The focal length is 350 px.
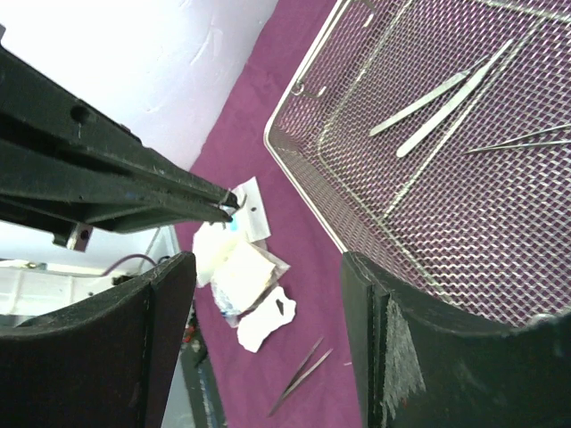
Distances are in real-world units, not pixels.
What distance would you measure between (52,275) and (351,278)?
0.487 m

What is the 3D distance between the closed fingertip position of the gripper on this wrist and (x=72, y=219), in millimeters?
109

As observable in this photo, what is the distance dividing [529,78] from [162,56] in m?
0.580

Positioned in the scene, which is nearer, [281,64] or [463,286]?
[463,286]

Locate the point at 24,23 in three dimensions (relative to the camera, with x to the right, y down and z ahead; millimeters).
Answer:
(-402, -298, 535)

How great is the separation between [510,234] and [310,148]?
25.7cm

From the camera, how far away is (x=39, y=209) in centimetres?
16.2

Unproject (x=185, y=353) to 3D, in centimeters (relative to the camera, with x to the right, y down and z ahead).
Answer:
(-17.9, 24.1, 61.8)

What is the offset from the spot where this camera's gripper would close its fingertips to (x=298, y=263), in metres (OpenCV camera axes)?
(0.023, 0.040, 0.281)

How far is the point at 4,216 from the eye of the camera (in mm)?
160

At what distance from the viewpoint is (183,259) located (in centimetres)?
12.9

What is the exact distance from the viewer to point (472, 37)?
0.306 metres

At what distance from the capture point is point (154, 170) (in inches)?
6.51

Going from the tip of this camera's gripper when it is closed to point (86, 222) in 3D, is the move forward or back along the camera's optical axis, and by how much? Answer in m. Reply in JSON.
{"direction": "forward", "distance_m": 0.039}

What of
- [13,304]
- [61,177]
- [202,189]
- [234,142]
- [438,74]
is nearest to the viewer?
[61,177]

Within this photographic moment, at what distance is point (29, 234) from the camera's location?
0.717m

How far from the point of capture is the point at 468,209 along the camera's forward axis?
28.0 cm

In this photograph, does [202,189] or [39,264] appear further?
[39,264]

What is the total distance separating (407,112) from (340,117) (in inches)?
3.82

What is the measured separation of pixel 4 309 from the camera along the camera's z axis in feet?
1.385

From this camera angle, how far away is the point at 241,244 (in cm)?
48.7

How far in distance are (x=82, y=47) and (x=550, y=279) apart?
2.303ft

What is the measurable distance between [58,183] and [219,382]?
44.3 cm

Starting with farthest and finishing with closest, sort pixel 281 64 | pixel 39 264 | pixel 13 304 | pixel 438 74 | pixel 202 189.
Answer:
pixel 39 264
pixel 281 64
pixel 13 304
pixel 438 74
pixel 202 189

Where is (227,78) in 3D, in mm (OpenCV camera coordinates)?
(-116, -277, 696)

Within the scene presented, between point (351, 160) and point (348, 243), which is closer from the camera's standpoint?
point (348, 243)

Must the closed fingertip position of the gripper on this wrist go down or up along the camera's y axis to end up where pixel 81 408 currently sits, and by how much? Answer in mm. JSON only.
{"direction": "down", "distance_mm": 19}
